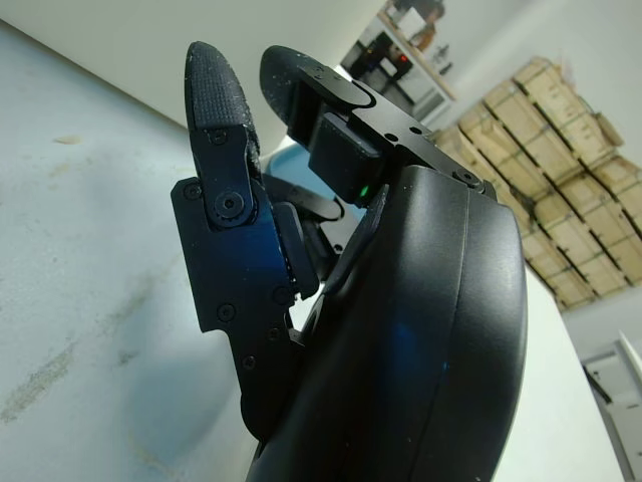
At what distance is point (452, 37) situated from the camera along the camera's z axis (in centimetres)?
326.1

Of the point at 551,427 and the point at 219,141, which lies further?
the point at 551,427

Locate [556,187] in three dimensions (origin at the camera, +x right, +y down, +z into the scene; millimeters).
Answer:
(2246, -445, 2729)

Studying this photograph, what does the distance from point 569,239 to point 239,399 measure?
3525 mm

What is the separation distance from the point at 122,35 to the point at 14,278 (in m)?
0.118

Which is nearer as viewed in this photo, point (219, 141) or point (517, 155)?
point (219, 141)

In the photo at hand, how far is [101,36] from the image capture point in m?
0.137

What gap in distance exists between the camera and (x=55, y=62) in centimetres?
14.0

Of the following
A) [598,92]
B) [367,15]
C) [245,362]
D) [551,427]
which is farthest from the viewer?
[598,92]

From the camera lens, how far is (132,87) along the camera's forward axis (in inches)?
6.02

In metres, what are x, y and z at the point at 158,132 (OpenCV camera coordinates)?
(-0.080, -0.055, 0.159)

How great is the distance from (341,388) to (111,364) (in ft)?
0.249

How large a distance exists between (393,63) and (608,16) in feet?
6.298

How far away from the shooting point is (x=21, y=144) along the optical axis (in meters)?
0.108

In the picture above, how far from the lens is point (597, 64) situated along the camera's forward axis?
2.592 meters

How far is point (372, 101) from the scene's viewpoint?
0.344 feet

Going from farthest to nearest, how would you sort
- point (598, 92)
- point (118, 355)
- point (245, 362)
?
point (598, 92)
point (118, 355)
point (245, 362)

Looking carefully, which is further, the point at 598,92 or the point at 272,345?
the point at 598,92

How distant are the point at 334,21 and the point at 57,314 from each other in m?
0.160

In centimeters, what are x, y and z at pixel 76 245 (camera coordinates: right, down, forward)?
(-7.9, 0.3, 10.2)

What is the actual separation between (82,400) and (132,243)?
0.054 m

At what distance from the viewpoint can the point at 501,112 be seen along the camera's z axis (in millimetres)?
2851

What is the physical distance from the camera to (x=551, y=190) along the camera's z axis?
107.97 inches
